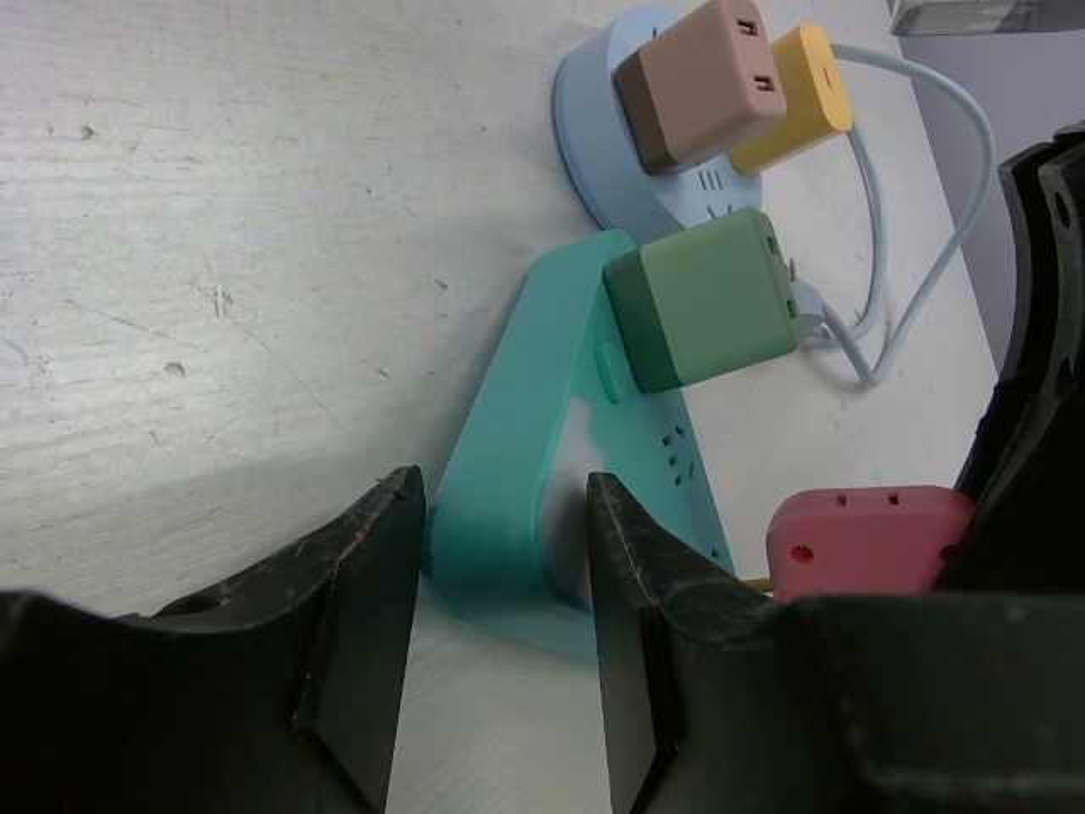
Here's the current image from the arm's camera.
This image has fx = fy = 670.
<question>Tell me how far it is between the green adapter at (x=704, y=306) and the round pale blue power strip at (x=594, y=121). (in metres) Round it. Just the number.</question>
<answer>0.10</answer>
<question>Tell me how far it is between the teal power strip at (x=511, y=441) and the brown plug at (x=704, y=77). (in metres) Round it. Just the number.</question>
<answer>0.14</answer>
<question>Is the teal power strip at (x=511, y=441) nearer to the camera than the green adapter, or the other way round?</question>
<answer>teal power strip</answer>
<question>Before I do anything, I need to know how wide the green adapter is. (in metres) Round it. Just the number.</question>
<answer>0.05</answer>
